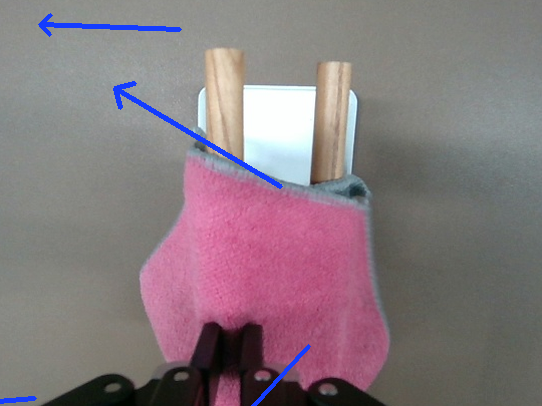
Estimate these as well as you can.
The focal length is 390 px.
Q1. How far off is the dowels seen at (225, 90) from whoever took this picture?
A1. 14.3cm.

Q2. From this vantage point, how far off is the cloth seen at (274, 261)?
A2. 15.6cm.

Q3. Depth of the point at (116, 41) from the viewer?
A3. 26.6cm.

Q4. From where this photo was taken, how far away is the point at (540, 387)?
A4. 30.4cm.

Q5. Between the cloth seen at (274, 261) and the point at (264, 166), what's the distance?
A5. 12.0cm.

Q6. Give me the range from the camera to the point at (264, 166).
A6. 26.6cm.

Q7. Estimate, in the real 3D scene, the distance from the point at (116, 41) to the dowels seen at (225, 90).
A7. 16.7cm.

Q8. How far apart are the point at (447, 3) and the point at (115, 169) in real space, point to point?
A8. 25.2cm.

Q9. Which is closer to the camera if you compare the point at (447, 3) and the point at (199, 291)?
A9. The point at (199, 291).

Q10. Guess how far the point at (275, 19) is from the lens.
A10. 26.1cm.

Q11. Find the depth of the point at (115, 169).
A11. 28.1cm.

